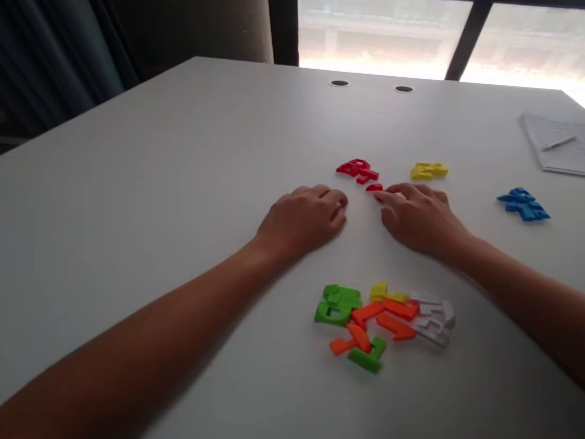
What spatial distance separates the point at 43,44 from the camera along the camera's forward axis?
1356 millimetres

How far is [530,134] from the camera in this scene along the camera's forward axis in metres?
0.634

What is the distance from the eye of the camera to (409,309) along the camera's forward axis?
34.6 cm

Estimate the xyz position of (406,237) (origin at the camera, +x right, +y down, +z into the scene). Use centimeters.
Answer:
(15.1, 3.1, 40.7)

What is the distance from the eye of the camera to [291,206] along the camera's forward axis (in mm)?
416

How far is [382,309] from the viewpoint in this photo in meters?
0.349

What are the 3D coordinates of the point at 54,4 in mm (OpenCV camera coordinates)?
(-911, -1106, 1226)

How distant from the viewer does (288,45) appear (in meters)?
1.349

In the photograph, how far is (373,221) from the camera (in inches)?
17.93

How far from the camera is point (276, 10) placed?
4.063 ft

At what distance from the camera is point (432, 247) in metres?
0.379

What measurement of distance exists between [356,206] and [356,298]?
0.618 ft

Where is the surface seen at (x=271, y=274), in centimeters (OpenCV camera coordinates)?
(-2.0, 8.0, 37.2)
